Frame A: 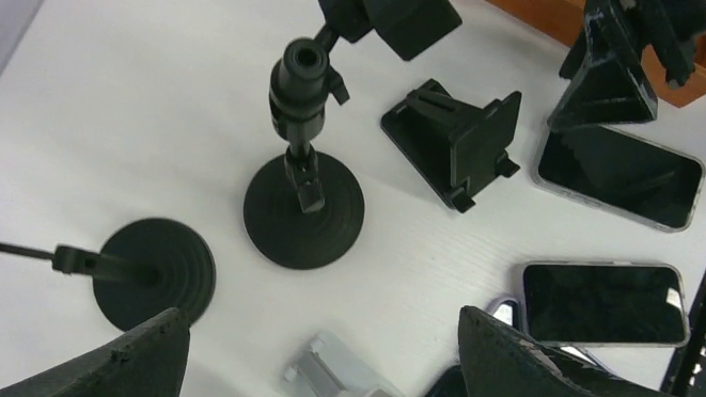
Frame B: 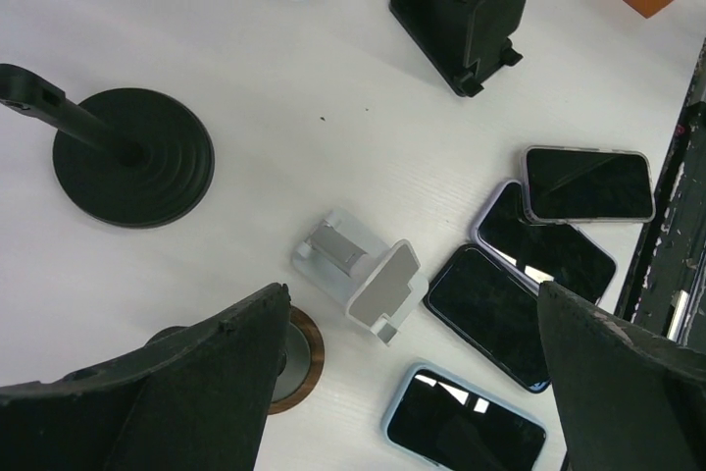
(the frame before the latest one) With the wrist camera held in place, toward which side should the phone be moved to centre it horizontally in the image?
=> Left.
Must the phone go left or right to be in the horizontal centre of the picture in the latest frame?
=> Left.
